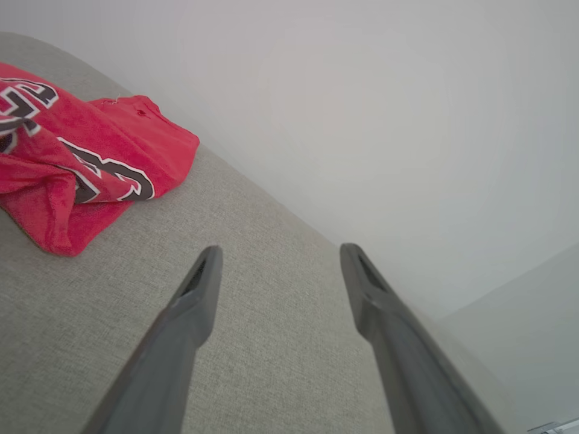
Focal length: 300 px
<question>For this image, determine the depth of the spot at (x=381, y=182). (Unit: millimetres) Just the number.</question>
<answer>609</answer>
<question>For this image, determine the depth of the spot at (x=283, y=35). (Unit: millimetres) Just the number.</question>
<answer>469</answer>
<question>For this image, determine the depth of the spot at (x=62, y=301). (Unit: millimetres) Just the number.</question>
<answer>176</answer>
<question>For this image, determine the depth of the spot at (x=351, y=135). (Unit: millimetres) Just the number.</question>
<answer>556</answer>
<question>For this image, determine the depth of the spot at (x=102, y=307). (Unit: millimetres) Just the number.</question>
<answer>189</answer>
